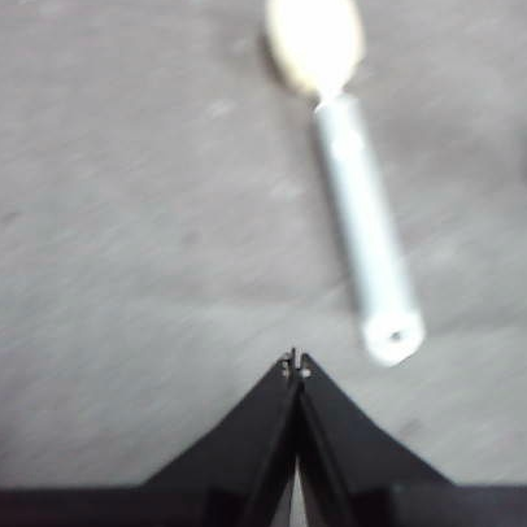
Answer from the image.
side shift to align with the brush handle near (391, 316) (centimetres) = 4.0 to the right
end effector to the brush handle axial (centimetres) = 10.9
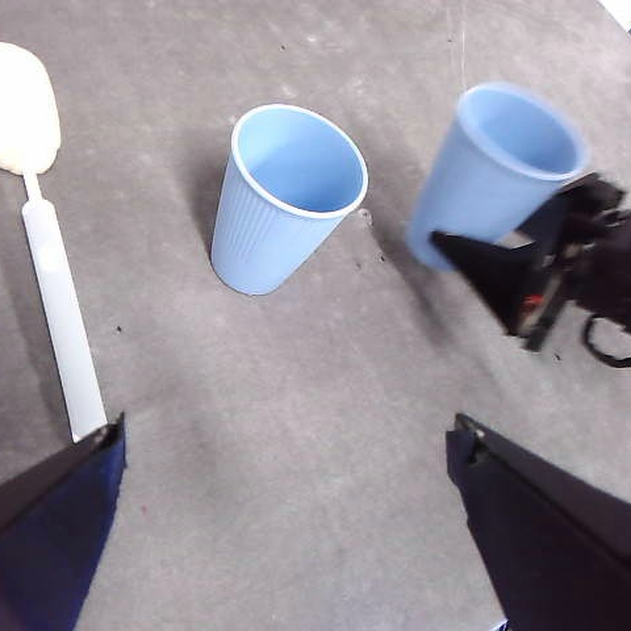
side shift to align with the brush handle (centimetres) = 12.3 to the left
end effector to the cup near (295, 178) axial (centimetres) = 29.4
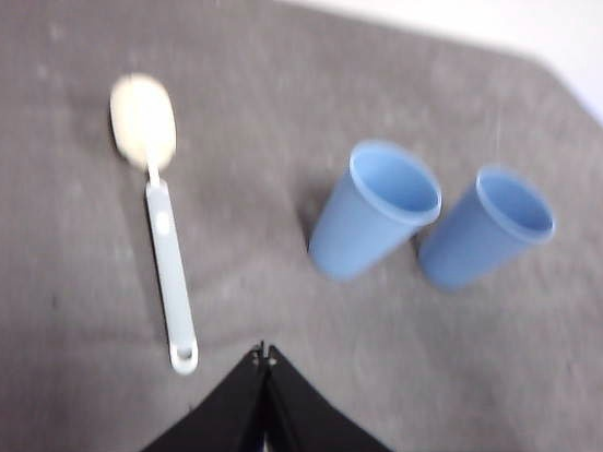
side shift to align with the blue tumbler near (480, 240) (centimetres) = 18.6 to the right
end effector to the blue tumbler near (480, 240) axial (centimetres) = 29.4
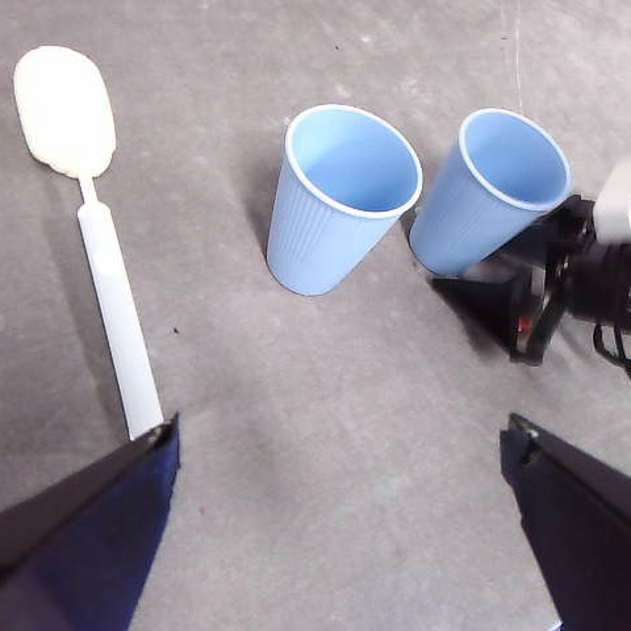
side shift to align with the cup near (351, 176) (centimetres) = 0.6 to the right
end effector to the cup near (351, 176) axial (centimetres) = 29.4
